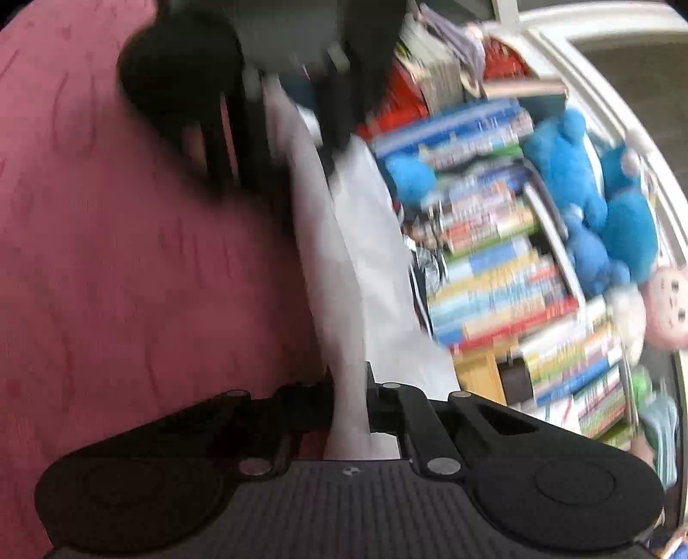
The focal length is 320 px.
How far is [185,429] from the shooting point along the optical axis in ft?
0.21

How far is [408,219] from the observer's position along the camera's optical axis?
1.543ft

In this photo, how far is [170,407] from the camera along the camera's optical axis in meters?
0.08

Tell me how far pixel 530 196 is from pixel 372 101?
38.0 centimetres

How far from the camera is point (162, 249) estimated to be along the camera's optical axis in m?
0.09

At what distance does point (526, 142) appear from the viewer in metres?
0.43

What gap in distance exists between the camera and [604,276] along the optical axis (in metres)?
0.38

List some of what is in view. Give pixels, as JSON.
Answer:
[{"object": "white garment", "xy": [366, 267]}]

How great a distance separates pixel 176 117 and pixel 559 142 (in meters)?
0.51

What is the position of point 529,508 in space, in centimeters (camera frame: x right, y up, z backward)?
(3.0, -3.6, -4.1)

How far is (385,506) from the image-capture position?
4.6 cm

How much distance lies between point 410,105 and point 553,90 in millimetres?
248

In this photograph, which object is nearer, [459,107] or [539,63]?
[459,107]

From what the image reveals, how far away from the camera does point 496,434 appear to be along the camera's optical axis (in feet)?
0.21

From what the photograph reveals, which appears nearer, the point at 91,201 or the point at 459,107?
the point at 91,201

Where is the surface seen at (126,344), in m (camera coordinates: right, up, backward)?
(-0.063, -0.014, -0.075)

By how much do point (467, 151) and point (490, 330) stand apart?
0.27m

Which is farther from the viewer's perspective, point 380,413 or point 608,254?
point 608,254
